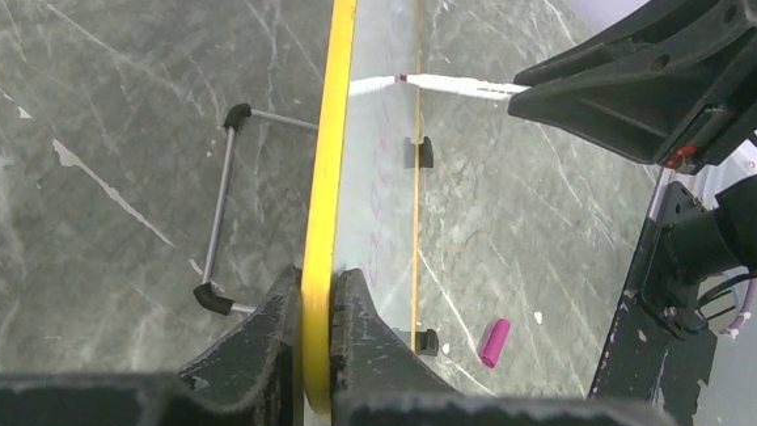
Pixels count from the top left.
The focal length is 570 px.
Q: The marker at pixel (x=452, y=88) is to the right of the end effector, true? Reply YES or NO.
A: YES
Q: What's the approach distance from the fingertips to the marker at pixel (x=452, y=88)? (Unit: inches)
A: 6.8
